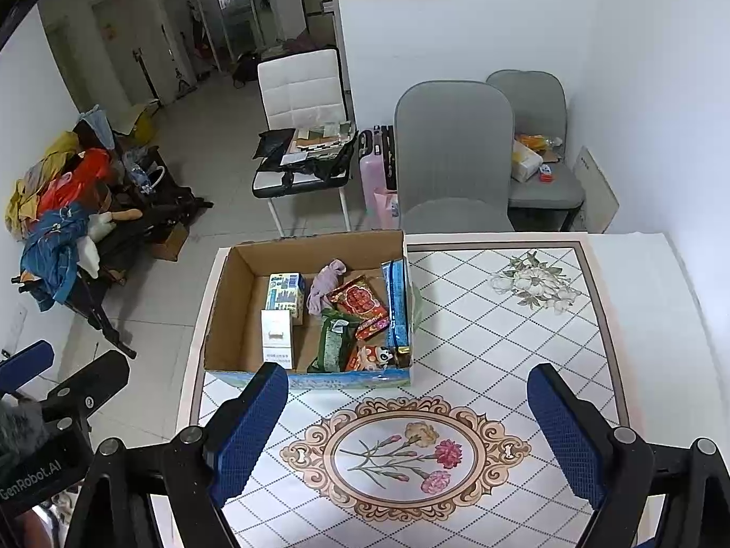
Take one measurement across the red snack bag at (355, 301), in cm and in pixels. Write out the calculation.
Real size ≈ 10.9 cm
Opposite edges: (343, 284), (378, 332)
Apparent size = √((378 − 343)² + (332 − 284)²) = 59 px
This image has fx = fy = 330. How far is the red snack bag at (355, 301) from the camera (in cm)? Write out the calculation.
Distance from the camera = focal length × real size ÷ apparent size = 330 × 10.9 ÷ 59 = 61.0 cm
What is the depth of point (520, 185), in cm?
118.7
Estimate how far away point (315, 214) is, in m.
1.741
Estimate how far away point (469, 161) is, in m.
1.021
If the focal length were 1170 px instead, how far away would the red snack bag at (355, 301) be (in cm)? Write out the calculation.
Distance from the camera = focal length × real size ÷ apparent size = 1170 × 10.9 ÷ 59 = 216.2 cm
